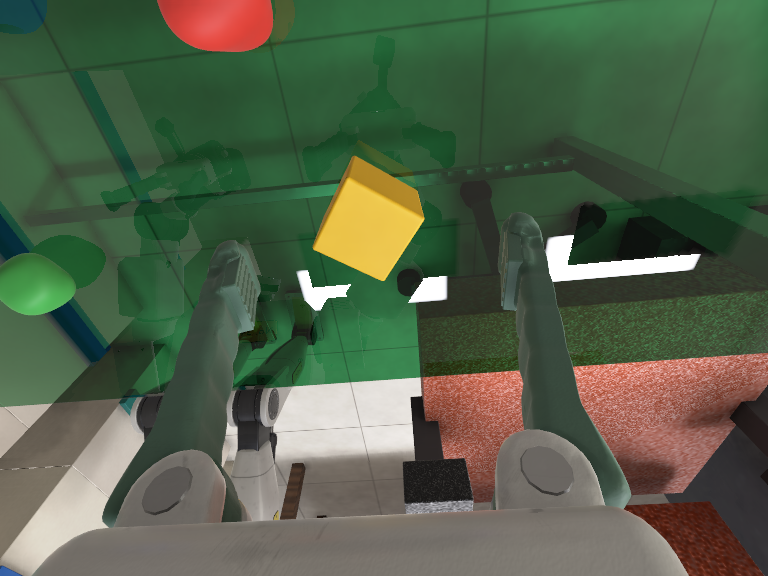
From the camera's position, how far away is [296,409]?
155.4 centimetres

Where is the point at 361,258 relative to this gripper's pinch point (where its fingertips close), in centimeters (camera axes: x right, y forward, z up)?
(-1.0, 5.3, 0.2)

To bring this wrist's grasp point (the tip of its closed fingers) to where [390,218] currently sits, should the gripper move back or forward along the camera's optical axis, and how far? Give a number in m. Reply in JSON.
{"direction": "forward", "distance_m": 0.037}

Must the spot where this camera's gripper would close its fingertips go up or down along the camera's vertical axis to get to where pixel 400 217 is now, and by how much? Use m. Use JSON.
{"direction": "up", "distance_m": 0.027}

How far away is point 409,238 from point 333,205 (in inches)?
2.07

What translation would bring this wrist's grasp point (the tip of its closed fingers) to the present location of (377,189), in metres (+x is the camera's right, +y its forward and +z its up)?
(0.001, 0.033, 0.043)

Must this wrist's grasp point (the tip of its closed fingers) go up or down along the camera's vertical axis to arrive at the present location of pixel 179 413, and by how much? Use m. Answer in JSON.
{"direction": "down", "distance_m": 0.051}

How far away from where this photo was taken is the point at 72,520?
91.4 cm

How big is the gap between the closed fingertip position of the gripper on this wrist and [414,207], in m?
0.06

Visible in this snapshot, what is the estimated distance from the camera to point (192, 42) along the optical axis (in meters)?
0.17

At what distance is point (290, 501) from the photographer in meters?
1.65

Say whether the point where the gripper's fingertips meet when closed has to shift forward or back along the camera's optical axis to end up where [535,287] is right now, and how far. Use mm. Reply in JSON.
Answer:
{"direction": "back", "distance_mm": 57}

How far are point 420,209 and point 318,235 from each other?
6.9 cm

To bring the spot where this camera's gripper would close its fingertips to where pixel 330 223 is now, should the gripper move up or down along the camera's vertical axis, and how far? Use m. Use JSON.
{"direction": "up", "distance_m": 0.023}

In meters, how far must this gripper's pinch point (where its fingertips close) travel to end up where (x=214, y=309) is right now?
0.08

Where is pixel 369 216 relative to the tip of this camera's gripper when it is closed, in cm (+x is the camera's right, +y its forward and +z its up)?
(-0.4, 3.6, 2.7)

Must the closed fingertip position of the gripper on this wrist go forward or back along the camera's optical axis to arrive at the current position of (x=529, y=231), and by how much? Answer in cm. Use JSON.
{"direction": "back", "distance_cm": 2.6}

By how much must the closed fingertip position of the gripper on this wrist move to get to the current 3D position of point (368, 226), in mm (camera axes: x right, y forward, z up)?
(-5, 40, 22)

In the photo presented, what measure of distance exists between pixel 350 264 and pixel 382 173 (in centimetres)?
7.0

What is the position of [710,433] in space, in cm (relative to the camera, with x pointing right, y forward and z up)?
(64.8, 67.3, -28.9)
